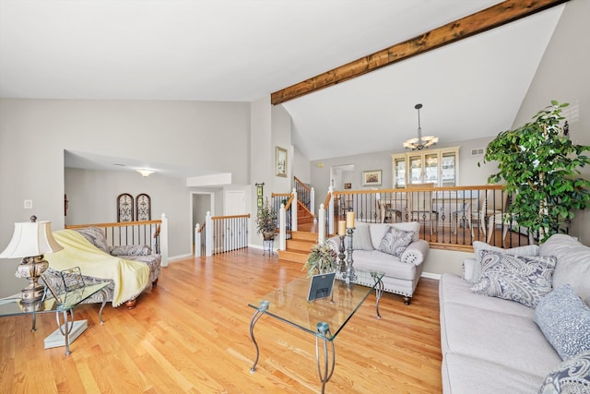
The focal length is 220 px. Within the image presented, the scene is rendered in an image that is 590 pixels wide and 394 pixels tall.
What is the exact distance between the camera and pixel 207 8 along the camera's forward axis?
2.24 metres

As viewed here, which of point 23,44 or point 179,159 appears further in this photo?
point 179,159

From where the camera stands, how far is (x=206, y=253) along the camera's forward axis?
478 cm

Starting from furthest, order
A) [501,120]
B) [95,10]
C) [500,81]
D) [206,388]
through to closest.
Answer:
[501,120] → [500,81] → [95,10] → [206,388]

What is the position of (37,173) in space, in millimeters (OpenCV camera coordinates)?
(-3568, -332, 3035)

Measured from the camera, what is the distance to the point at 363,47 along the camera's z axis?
375cm

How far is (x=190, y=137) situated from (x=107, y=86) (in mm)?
1605

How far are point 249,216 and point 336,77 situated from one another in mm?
3876

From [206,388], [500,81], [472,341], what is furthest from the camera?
[500,81]

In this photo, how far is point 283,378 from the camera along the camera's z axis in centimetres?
156

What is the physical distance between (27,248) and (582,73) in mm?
5663

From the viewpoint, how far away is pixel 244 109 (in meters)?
5.67

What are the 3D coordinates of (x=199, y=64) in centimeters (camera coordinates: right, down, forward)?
(-138, -192, 317)

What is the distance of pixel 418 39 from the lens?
3682 mm

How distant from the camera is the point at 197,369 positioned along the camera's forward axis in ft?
5.42

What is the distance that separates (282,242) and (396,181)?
4.01 metres

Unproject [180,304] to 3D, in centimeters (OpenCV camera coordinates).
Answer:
(-139, 130, 265)

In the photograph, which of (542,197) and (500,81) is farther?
(500,81)

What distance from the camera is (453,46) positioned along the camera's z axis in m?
3.70

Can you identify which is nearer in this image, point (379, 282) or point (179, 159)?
point (379, 282)

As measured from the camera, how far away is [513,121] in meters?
4.94

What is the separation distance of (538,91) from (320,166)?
5.53m

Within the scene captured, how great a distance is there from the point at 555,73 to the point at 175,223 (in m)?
8.41
